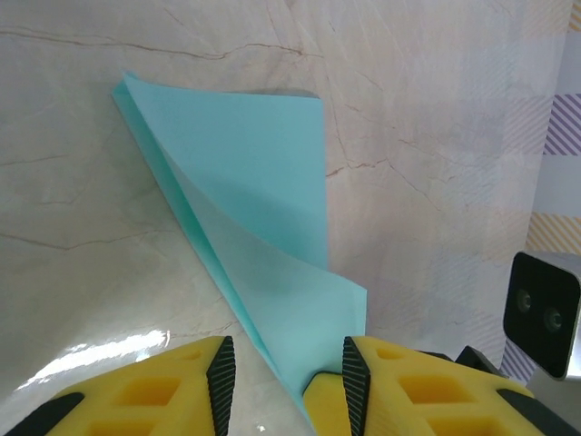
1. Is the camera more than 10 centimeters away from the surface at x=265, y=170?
yes
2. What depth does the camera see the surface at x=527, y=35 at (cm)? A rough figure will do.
About 34 centimeters from the camera.
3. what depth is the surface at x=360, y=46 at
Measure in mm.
Close to 164 millimeters.
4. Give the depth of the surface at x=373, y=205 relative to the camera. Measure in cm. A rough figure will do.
I'd say 19 centimeters.
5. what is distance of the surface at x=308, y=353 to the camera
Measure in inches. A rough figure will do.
That's 6 inches.
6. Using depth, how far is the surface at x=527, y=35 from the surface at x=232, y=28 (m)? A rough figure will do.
Looks like 0.36 meters.
